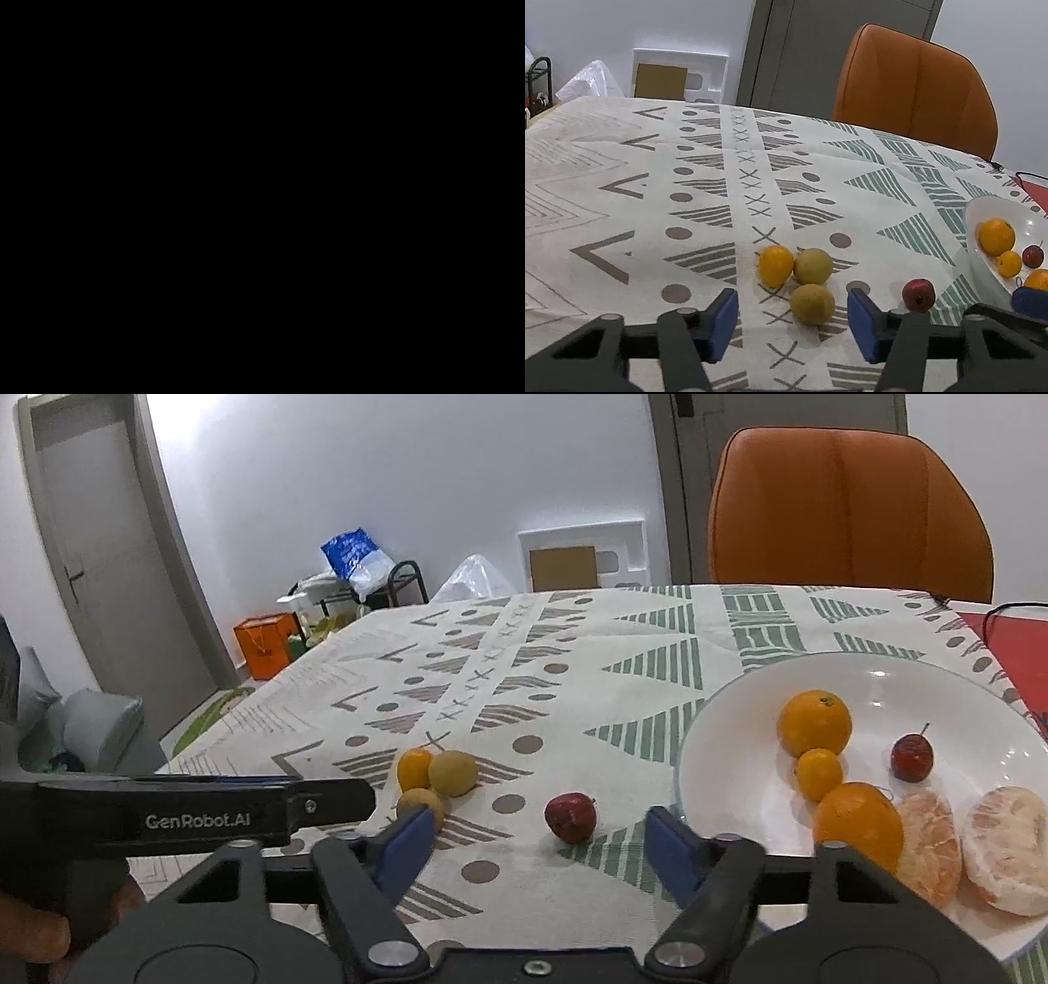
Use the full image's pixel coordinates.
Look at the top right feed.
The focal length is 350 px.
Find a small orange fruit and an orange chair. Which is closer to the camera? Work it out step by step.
Small orange fruit: at (775, 264), depth ≈ 22.4 cm
Orange chair: at (914, 88), depth ≈ 76.3 cm
Depths: 22.4 < 76.3
Answer: small orange fruit
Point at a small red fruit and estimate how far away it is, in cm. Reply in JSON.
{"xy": [918, 295], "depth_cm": 23.0}
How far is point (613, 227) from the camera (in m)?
0.23
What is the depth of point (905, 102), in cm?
76.2
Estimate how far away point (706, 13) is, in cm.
135.8
